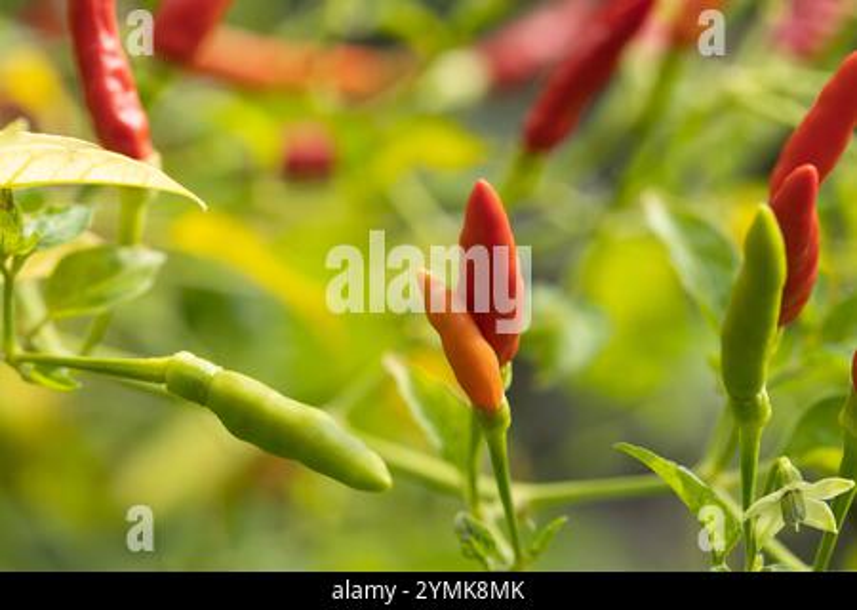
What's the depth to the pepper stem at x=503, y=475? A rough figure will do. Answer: Approximately 349 mm.
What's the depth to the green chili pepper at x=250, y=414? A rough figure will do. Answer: Approximately 329 mm.
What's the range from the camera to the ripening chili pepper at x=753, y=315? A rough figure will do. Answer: Approximately 320 mm.
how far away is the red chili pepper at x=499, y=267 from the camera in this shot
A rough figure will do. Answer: Approximately 332 mm.
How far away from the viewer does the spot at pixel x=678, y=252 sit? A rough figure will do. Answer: Approximately 398 mm.
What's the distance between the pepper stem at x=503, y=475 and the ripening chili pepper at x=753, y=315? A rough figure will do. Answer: Approximately 48 mm.
